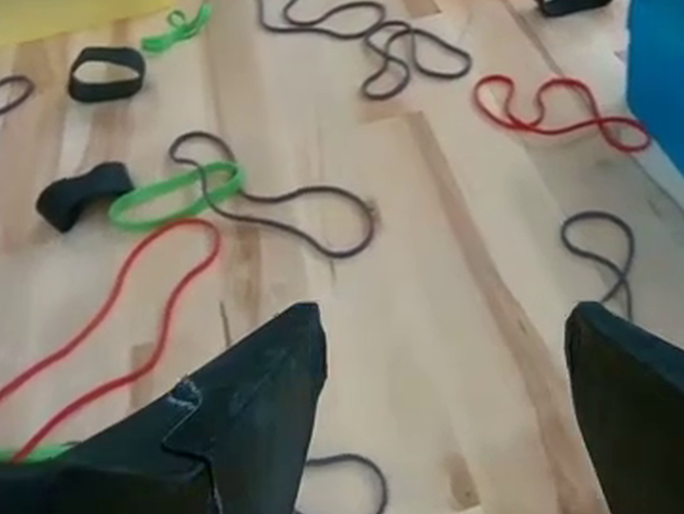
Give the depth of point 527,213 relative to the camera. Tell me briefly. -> Roughly 0.307 m.
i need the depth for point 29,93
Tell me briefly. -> Around 0.432 m.
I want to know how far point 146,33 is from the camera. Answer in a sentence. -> Its depth is about 0.458 m.
